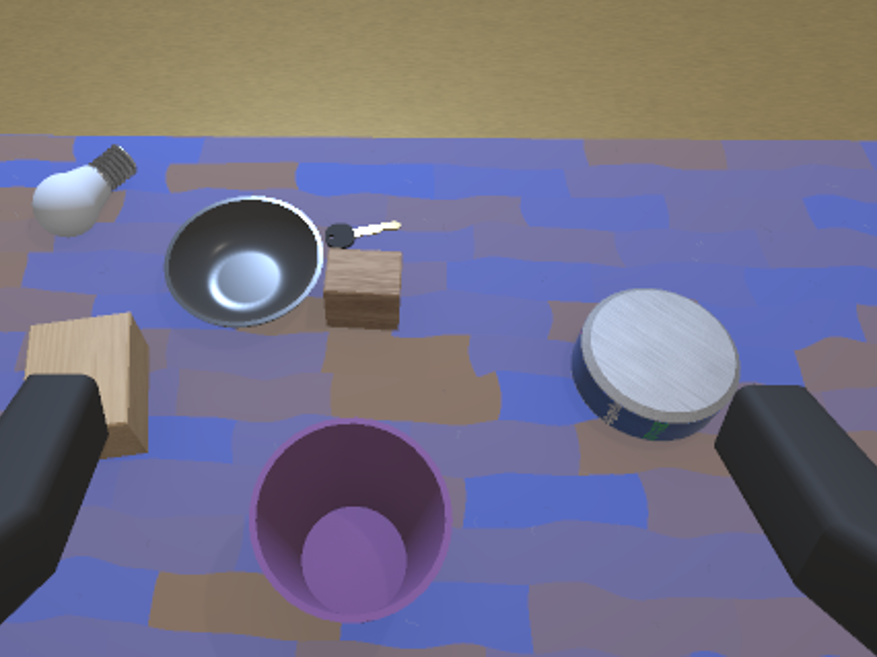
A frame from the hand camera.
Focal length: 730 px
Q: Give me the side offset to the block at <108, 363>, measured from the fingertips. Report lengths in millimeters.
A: 140 to the left
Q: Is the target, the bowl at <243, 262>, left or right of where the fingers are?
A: left
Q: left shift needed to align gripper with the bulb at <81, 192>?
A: Yes.
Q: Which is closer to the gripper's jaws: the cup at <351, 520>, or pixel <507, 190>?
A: cup at <351, 520>
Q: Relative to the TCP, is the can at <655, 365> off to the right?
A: Yes.
